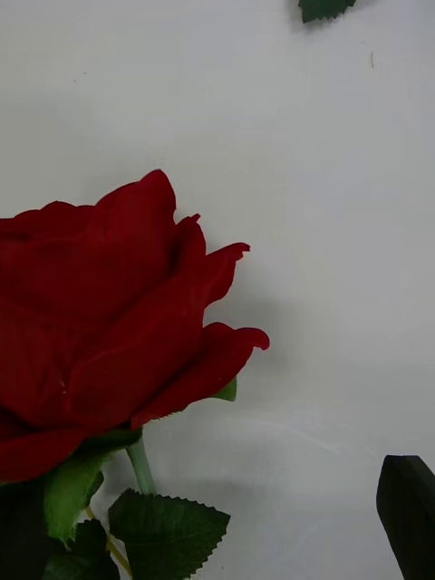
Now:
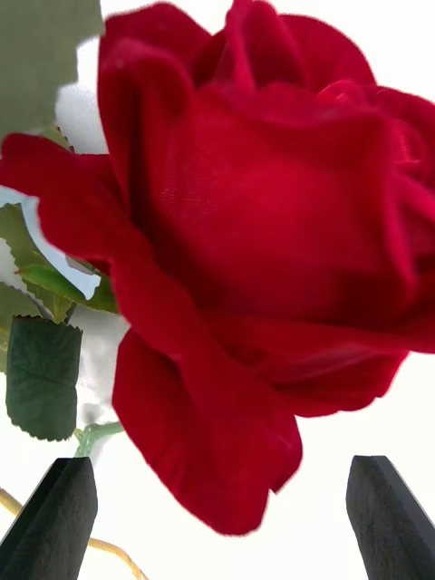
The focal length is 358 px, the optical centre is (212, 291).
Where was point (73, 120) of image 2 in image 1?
out of view
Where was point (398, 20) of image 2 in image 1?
out of view
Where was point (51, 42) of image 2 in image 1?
out of view
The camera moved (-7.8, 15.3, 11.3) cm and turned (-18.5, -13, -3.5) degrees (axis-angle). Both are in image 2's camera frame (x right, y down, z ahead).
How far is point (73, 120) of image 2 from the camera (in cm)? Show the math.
In image 1: out of view, so can't triangulate
Depth by eye ~ 10.2 cm
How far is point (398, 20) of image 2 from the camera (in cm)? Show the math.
In image 1: out of view, so can't triangulate
Depth by eye ~ 8.1 cm
